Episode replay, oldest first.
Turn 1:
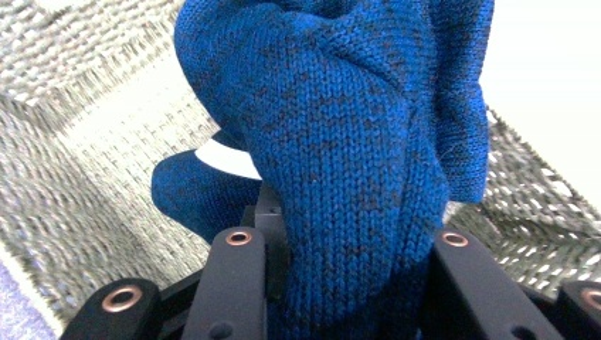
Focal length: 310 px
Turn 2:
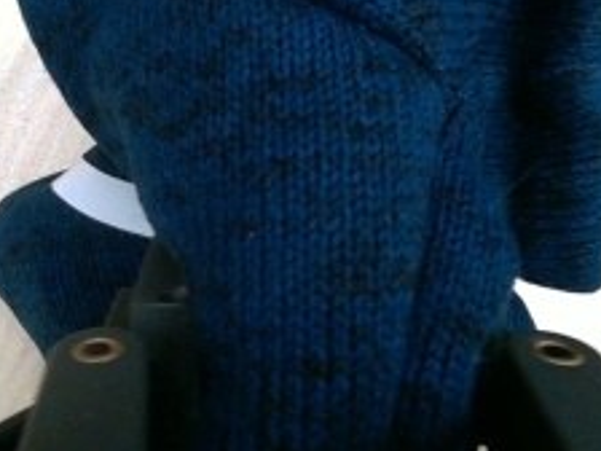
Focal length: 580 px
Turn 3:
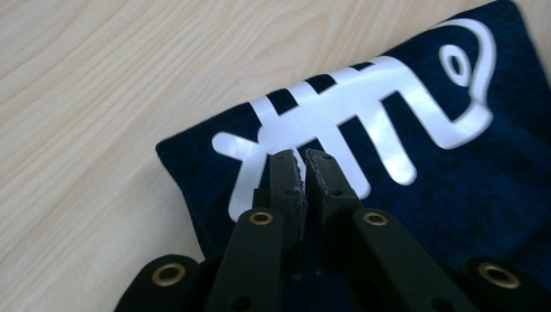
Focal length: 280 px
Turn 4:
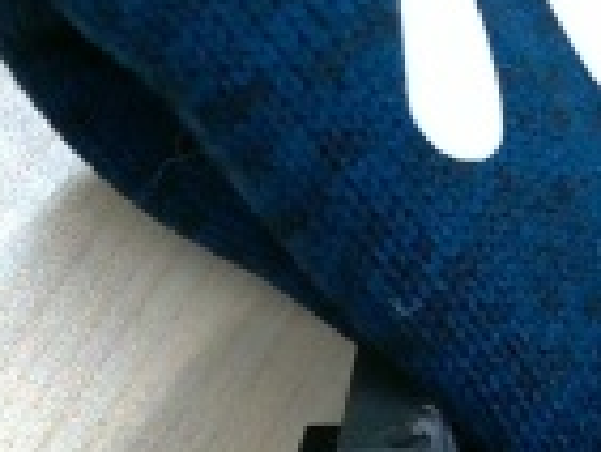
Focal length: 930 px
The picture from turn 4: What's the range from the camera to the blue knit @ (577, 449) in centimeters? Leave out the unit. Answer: 8.1
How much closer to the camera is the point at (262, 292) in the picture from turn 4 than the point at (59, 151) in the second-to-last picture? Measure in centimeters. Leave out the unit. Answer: 3.6
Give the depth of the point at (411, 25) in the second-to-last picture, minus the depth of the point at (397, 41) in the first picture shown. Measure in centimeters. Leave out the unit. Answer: 13.9
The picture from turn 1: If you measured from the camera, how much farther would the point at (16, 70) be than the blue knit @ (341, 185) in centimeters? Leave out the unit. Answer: 17.9
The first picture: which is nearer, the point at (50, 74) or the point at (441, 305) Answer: point at (441, 305)
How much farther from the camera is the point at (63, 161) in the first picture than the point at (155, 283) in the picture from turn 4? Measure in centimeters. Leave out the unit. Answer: 15.1
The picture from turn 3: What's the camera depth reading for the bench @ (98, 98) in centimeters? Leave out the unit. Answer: 16.3
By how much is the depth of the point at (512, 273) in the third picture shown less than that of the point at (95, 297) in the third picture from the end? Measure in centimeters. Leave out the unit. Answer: 6.2
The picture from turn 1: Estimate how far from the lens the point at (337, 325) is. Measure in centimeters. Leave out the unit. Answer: 7.0
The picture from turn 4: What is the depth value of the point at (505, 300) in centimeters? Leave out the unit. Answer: 8.1
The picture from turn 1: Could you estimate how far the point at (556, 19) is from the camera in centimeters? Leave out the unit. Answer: 31.5
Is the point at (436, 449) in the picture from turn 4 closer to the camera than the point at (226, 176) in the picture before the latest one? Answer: yes
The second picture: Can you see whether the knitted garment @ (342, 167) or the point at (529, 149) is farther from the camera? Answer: point at (529, 149)
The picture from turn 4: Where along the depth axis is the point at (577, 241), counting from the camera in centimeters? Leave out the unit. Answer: 8.6
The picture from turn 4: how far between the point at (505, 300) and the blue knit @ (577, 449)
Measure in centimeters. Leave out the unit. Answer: 1.6
